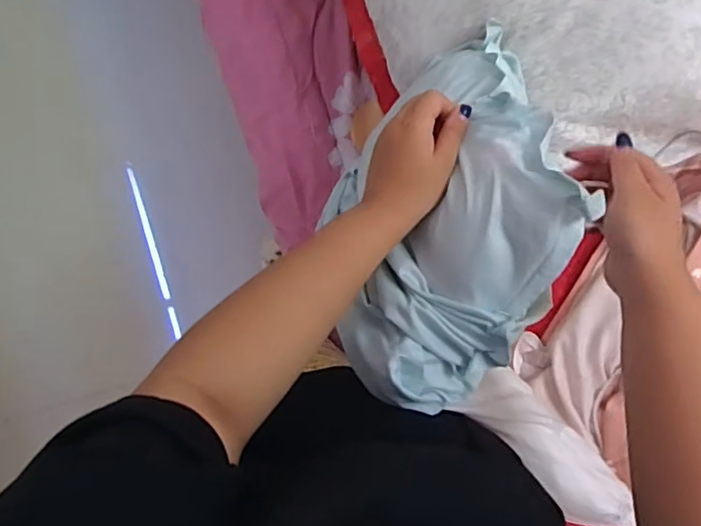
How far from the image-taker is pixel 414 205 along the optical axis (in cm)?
45.4

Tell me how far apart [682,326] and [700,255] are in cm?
37.0

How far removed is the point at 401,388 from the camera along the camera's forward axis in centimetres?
45.5

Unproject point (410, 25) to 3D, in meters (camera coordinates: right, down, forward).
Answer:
(0.059, -0.242, 0.597)

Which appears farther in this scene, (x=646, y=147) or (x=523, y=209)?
(x=646, y=147)

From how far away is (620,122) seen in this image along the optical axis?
601mm

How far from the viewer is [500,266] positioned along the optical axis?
0.434 m

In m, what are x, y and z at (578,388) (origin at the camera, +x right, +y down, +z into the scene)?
(0.265, 0.147, 0.721)

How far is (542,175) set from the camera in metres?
0.410

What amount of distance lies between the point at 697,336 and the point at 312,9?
623 mm

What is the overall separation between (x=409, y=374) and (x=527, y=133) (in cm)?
20.1

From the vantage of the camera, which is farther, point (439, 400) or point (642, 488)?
point (439, 400)

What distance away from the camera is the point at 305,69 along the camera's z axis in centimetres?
79.6

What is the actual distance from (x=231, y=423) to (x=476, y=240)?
21.7 cm

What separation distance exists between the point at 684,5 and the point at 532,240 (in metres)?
0.302

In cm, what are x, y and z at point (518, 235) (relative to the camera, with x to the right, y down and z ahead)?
(11.6, -2.0, 42.1)

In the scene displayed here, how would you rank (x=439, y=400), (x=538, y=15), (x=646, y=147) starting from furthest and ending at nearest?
(x=646, y=147) > (x=538, y=15) > (x=439, y=400)

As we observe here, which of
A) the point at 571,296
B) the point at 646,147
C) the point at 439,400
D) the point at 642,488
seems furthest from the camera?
the point at 571,296

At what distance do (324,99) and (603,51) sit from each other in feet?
1.177

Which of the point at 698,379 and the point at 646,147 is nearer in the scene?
the point at 698,379

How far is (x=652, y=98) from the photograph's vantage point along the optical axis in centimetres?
57.1

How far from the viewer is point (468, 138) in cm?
46.7

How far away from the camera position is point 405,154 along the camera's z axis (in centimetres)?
46.0
